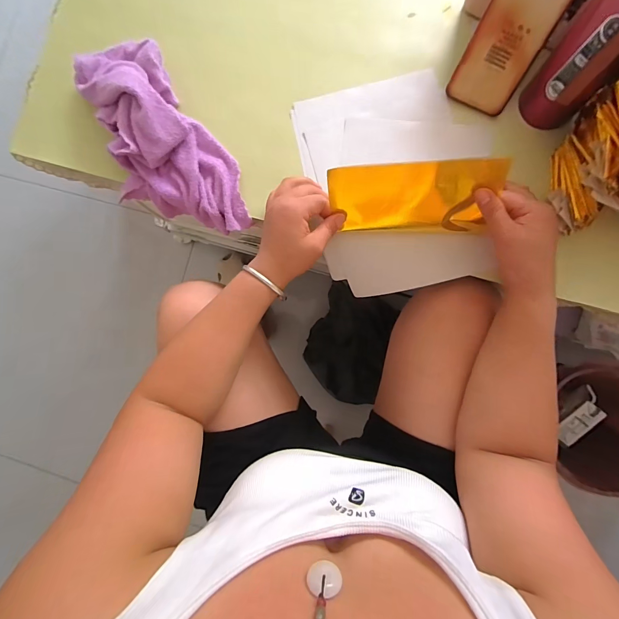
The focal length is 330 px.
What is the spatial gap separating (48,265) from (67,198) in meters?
0.221

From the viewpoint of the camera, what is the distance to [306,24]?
18.68 inches

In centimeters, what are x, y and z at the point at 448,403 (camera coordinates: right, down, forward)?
(17.3, 11.7, 41.7)

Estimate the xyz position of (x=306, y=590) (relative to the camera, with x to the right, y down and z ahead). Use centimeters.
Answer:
(-0.2, 19.8, 23.5)

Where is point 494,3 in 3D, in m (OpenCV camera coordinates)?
(0.205, -0.338, 0.368)

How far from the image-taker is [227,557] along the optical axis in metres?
0.242

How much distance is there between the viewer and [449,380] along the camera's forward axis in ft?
1.367

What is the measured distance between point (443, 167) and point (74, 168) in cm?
53.4

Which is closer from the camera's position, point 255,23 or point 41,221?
point 255,23

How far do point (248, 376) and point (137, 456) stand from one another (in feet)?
0.569

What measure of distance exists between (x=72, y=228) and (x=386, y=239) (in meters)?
1.136

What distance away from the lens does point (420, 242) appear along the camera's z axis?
42.4 centimetres

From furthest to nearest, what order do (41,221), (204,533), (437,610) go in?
(41,221) > (204,533) > (437,610)

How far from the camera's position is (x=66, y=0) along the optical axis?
0.495 meters

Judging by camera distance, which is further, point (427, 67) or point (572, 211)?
point (427, 67)

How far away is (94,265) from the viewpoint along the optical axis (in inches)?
48.75

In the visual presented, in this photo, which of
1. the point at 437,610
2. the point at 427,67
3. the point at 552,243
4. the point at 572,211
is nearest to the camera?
the point at 437,610

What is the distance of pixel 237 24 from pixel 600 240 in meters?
0.595

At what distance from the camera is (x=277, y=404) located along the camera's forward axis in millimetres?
477

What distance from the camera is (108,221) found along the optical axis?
1.269 metres

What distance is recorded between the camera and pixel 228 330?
1.249 ft

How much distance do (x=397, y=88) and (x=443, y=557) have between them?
1.676 feet

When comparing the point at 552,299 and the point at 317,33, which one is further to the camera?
the point at 317,33
